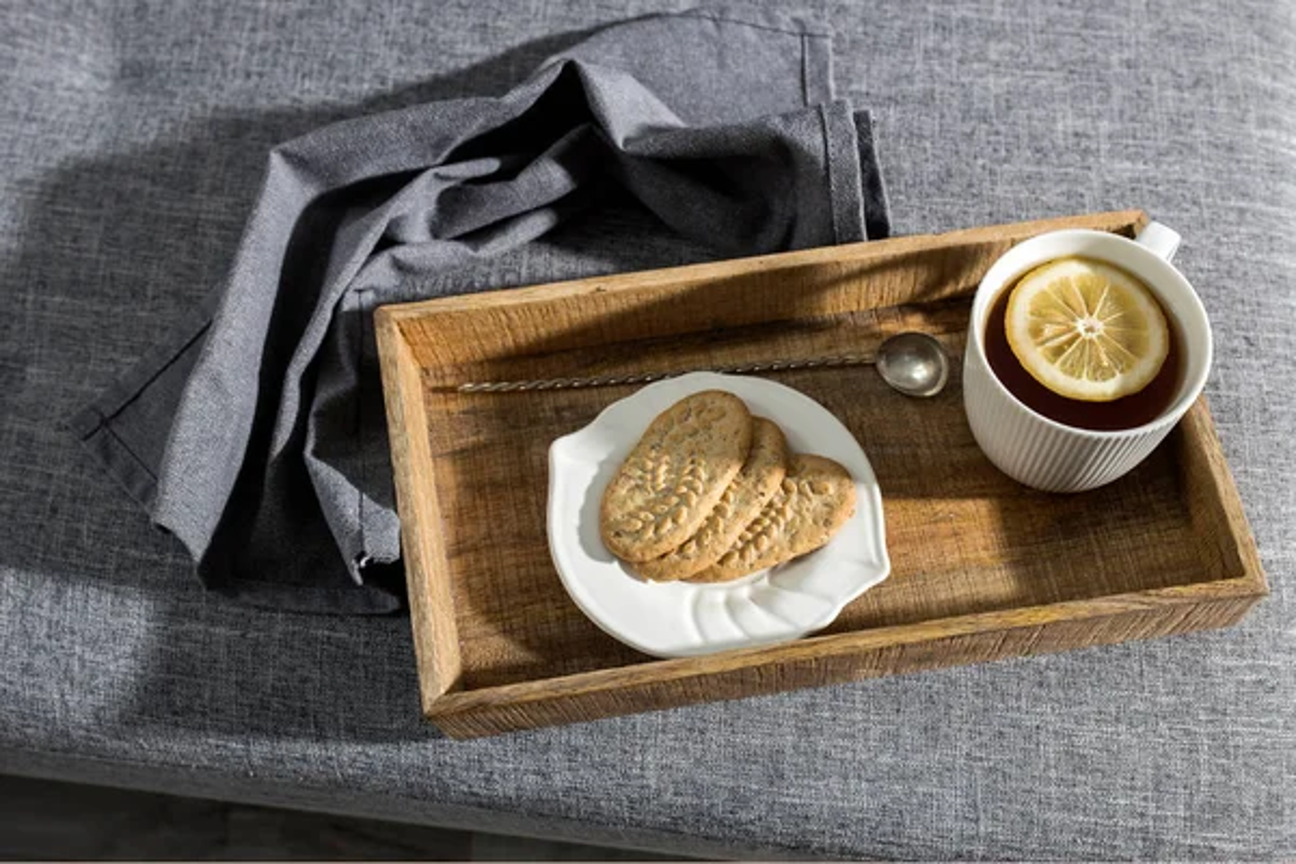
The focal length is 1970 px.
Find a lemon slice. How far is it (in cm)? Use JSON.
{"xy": [1087, 329], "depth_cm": 73.5}
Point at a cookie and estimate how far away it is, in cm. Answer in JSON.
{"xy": [675, 476], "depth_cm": 76.1}
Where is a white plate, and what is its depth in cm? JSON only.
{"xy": [731, 601], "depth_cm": 75.3}
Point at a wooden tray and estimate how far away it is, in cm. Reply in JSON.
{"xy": [914, 452], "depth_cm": 79.3}
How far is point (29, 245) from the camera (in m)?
0.875
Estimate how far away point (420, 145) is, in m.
0.843
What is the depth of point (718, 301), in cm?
80.3
